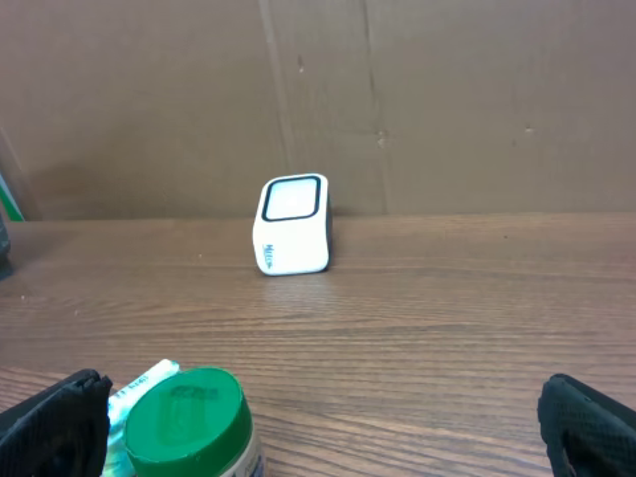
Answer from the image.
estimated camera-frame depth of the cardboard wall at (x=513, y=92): 516 millimetres
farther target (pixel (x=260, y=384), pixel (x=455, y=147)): pixel (x=455, y=147)
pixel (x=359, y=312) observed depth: 435 millimetres
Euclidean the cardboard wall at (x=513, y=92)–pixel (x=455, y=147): 97 millimetres
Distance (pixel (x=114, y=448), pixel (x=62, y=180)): 757 millimetres
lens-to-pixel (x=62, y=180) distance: 892 millimetres
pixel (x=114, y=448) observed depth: 292 millimetres
